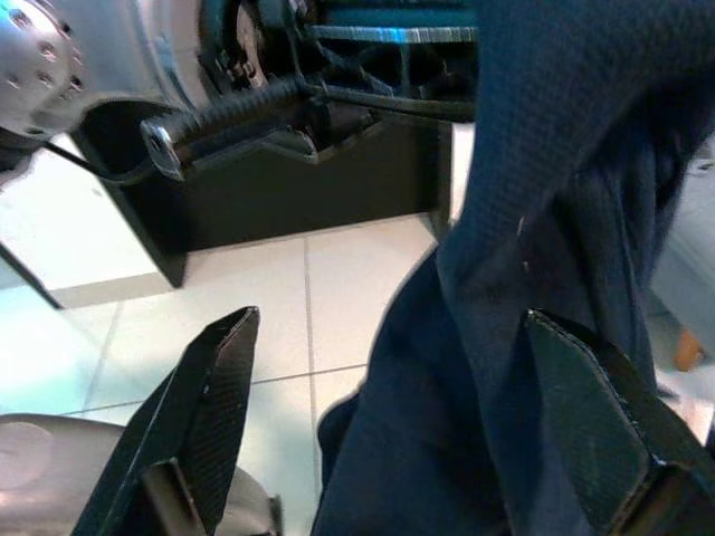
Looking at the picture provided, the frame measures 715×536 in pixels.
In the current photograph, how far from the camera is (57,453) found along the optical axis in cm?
33.5

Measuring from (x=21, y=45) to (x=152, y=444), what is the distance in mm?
146

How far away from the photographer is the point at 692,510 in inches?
2.59

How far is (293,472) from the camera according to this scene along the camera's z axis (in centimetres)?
91.7

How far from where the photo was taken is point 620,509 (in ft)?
0.247

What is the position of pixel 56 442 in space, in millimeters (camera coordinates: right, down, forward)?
(-227, 138, 340)

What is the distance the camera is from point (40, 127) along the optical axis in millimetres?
176

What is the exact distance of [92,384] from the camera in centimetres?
100.6

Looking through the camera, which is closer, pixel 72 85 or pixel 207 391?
pixel 207 391

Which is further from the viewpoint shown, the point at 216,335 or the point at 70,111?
the point at 70,111

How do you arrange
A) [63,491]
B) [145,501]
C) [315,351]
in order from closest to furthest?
[145,501] → [63,491] → [315,351]

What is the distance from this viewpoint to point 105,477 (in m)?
0.068

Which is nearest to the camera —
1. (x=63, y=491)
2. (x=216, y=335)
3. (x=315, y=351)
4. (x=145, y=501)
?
(x=145, y=501)

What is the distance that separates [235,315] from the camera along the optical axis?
0.107m

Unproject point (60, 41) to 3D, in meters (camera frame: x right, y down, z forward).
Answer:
(-0.096, -0.071, 0.147)

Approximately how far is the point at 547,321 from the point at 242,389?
6.8cm

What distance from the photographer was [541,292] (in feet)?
0.375

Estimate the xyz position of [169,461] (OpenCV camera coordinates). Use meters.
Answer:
(-0.028, 0.030, 0.067)

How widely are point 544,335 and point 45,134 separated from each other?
0.201 meters

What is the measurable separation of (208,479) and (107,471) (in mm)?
16

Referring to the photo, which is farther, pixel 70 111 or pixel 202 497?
pixel 70 111
